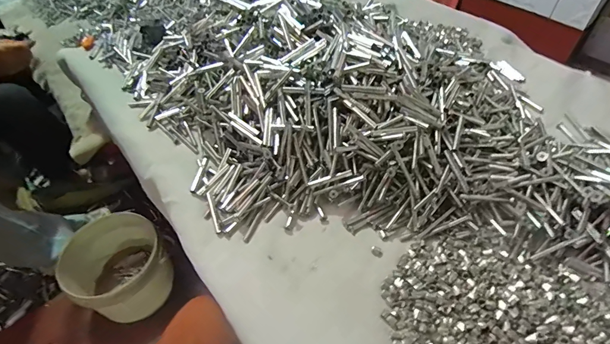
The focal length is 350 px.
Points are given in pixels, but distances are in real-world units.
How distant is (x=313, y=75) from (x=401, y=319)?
0.36 m

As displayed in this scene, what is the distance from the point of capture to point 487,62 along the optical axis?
29.17 inches

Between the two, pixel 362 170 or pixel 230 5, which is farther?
pixel 230 5

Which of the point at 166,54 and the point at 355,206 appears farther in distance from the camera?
the point at 166,54

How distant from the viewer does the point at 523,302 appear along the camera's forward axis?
1.374 ft

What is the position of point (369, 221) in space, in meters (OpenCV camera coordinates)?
(0.095, 0.072, 0.521)

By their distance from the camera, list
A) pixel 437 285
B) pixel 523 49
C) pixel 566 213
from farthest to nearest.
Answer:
pixel 523 49 → pixel 566 213 → pixel 437 285

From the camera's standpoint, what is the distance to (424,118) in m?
0.52

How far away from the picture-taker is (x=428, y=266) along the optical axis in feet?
1.53

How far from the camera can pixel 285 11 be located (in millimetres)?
608

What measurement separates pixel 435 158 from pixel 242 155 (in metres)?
0.30

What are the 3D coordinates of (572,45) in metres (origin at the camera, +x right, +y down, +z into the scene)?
(1.029, -0.485, 1.361)

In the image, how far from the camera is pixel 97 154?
34.82 inches

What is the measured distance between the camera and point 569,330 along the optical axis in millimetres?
396

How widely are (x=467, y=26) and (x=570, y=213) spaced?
1.810 ft

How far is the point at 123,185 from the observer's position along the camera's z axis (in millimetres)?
1258

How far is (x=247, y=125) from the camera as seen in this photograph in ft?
1.84

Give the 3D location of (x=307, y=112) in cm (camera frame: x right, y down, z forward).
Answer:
(0.4, -9.1, 54.0)

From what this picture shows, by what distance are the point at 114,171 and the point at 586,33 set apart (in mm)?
1830

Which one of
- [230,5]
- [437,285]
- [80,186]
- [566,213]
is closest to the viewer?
[437,285]

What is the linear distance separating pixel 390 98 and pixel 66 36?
1330 millimetres

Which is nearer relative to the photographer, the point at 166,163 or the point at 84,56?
the point at 166,163

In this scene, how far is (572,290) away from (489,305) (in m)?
0.11
